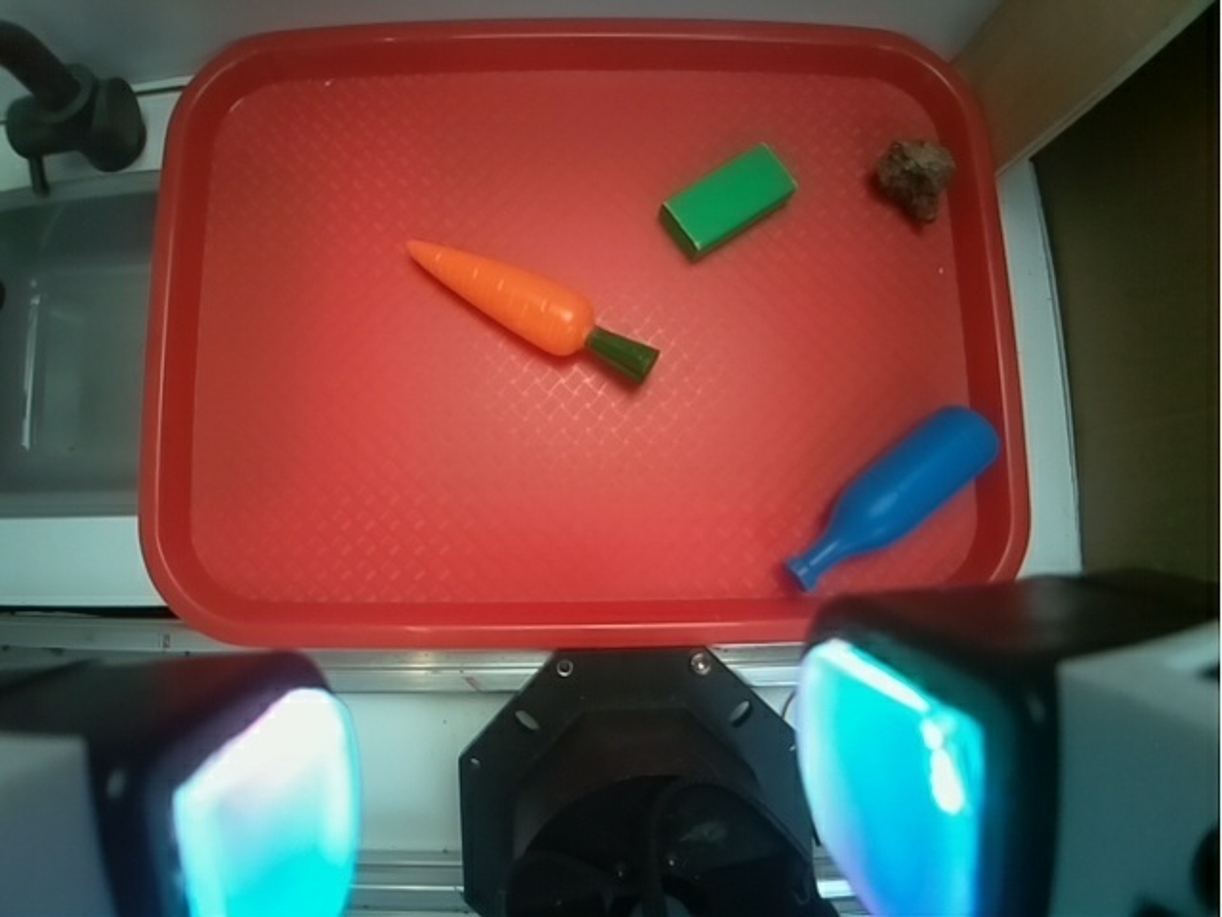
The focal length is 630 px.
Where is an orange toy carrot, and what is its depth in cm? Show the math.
Position in the image: (526, 308)
Opposite edges: (407, 244), (653, 367)
Size in pixels = √((653 − 407)² + (367 − 244)²) = 275 px
True size ≈ 13.1 cm
Distance from the camera = focal length × true size / size in pixels = 630 × 13.1 / 275 = 30.0 cm
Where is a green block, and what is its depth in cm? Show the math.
Position in the image: (726, 201)
Opposite edges: (674, 235), (783, 165)
Size in pixels = √((783 − 674)² + (235 − 165)²) = 130 px
True size ≈ 6.4 cm
Distance from the camera = focal length × true size / size in pixels = 630 × 6.4 / 130 = 31.0 cm
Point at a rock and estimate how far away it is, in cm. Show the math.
Position in the image: (917, 176)
Opposite edges: (900, 209), (924, 139)
Size in pixels = √((924 − 900)² + (209 − 139)²) = 74 px
True size ≈ 3.4 cm
Distance from the camera = focal length × true size / size in pixels = 630 × 3.4 / 74 = 28.9 cm
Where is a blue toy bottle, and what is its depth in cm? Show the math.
Position in the image: (898, 493)
Opposite edges: (793, 578), (985, 421)
Size in pixels = √((985 − 793)² + (578 − 421)²) = 248 px
True size ≈ 10.9 cm
Distance from the camera = focal length × true size / size in pixels = 630 × 10.9 / 248 = 27.7 cm
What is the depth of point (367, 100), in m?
0.311
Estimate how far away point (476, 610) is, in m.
0.286
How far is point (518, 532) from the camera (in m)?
0.294
